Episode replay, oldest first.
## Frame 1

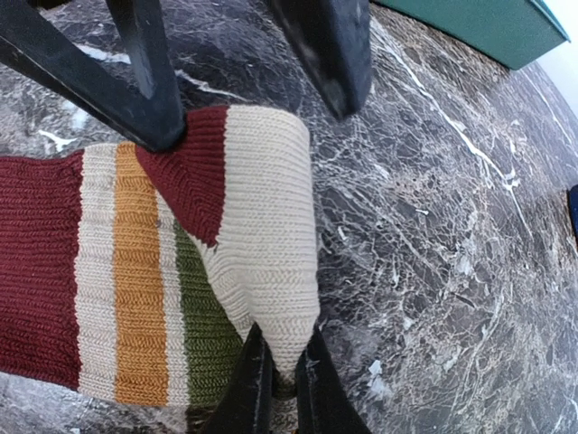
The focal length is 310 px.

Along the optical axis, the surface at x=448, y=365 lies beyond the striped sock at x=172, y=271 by 3.1 centimeters.
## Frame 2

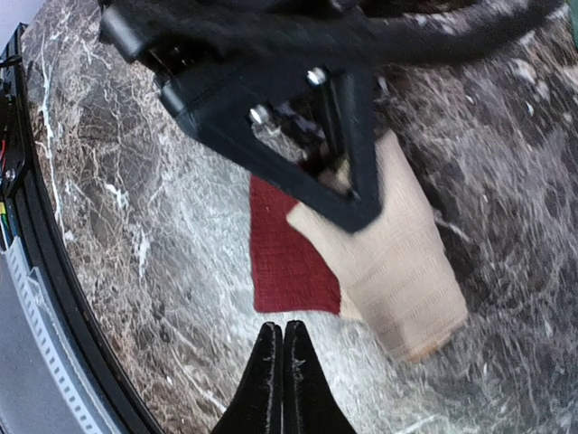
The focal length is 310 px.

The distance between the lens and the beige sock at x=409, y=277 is 10.6 centimeters.
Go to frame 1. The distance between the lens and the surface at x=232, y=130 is 7.8 centimeters.
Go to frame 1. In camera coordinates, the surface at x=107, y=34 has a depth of 11.6 centimeters.
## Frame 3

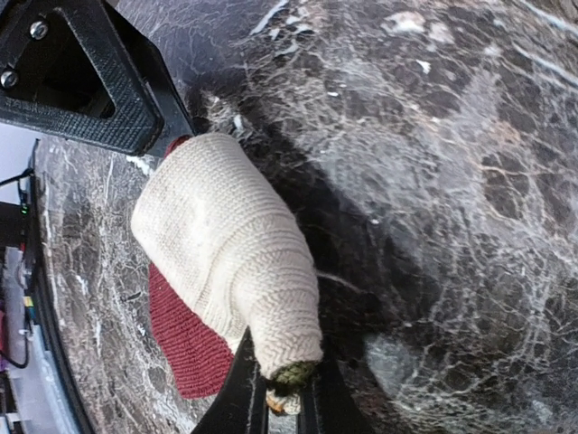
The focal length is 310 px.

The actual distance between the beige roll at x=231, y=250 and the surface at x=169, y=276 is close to 3.2 centimeters.
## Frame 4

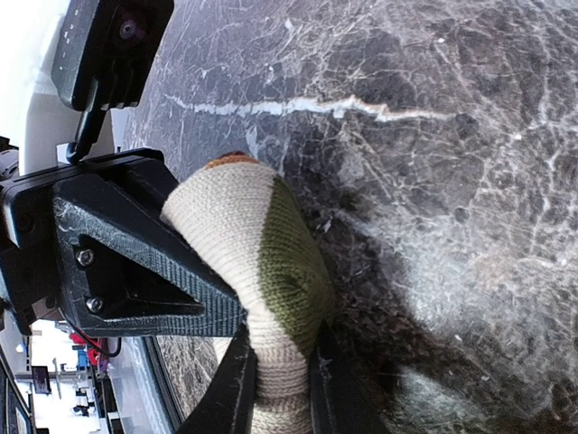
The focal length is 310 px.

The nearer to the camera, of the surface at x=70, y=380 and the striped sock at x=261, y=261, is the striped sock at x=261, y=261.
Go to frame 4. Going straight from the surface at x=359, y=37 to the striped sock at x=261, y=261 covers 7.7 centimeters.
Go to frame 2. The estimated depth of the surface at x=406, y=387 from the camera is 13.5 centimeters.
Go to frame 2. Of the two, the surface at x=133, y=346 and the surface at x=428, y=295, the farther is the surface at x=133, y=346.
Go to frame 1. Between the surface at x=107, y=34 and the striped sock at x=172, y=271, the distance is 11.9 centimeters.
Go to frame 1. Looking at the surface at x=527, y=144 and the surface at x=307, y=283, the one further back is the surface at x=527, y=144.
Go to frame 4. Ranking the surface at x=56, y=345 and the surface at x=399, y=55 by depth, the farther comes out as the surface at x=56, y=345.
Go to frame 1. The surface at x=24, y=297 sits 7.4 centimeters from the camera.
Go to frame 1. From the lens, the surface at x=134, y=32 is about 7.5 centimeters away.
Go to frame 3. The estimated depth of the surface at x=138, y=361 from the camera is 15.3 centimeters.
